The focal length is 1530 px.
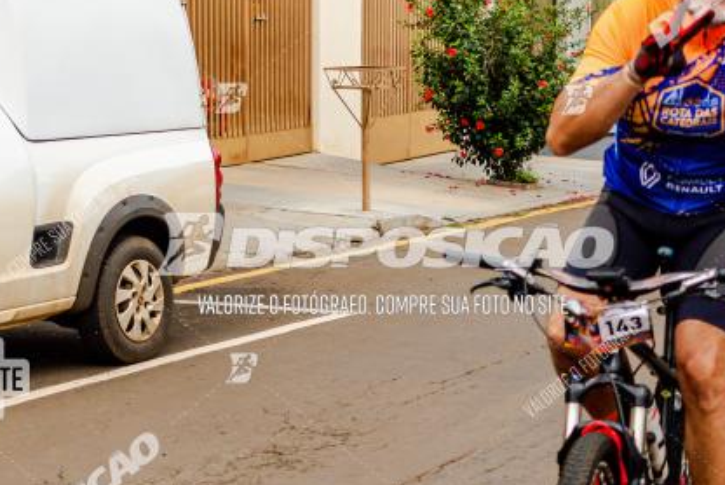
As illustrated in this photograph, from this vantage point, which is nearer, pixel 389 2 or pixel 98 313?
pixel 98 313

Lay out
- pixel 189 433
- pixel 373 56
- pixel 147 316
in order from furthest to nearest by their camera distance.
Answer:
pixel 373 56 → pixel 147 316 → pixel 189 433

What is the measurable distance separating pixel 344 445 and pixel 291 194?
9989 millimetres

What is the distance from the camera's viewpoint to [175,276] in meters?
9.22

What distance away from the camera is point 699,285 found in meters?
3.97

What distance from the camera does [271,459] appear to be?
6.90m

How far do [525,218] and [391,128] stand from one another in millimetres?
5453

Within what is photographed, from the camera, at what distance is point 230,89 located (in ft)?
62.1

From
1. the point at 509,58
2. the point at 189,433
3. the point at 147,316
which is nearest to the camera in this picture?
the point at 189,433

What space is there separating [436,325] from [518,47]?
27.4 ft

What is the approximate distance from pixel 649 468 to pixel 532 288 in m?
0.63

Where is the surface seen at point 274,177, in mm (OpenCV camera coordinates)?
(-1059, -787, 18450)

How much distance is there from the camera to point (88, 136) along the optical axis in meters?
8.61

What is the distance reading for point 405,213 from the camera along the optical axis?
15896 millimetres

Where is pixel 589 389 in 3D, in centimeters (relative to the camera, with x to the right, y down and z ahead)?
(59, 38, 392)

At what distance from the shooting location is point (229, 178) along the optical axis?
58.9 feet

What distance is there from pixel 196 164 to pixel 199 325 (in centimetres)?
124

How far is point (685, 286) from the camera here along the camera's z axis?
396 centimetres

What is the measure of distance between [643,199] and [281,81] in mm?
15833

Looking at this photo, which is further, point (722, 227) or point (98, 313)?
point (98, 313)

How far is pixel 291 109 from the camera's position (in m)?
20.4

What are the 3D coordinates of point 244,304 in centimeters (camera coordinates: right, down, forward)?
(-83, 44, 1077)
